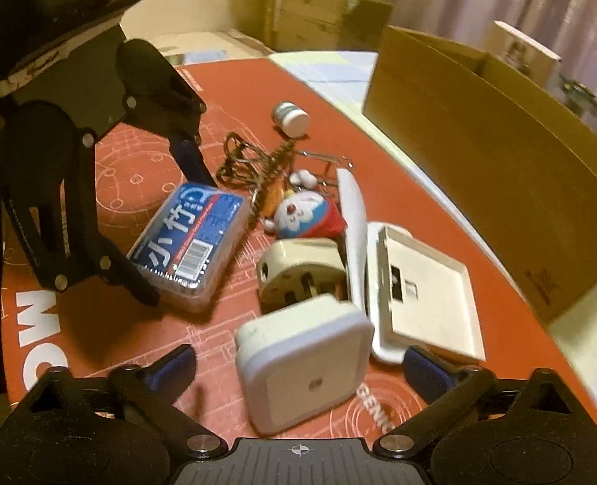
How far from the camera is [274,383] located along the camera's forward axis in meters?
0.127

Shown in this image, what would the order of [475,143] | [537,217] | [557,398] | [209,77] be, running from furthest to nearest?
[209,77]
[475,143]
[537,217]
[557,398]

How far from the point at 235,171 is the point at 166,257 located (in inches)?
4.98

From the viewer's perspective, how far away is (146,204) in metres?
0.248

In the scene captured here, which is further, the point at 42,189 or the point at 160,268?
the point at 160,268

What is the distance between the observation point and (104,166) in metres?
0.272

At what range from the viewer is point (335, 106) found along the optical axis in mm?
410

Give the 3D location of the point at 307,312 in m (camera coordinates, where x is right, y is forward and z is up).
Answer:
(0.004, 0.140, -0.030)

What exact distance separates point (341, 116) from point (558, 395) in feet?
1.280

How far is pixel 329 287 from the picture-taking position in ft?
0.636

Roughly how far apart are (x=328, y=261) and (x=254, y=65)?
42.9 cm

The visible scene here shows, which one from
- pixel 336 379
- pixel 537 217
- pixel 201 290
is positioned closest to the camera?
pixel 336 379

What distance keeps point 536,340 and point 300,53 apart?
57.4 cm

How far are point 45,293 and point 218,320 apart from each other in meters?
0.133

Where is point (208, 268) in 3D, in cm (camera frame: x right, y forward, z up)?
(-5.1, 18.1, -1.4)

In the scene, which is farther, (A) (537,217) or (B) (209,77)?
(B) (209,77)

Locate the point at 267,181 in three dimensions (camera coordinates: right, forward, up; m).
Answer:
(-0.026, 0.275, 0.052)

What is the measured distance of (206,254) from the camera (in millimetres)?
187

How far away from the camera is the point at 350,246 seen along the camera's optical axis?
202mm

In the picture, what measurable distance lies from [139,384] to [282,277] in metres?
0.111

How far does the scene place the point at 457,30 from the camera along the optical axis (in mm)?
1254

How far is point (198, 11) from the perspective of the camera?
137.1 centimetres

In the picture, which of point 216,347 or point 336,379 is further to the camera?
point 216,347
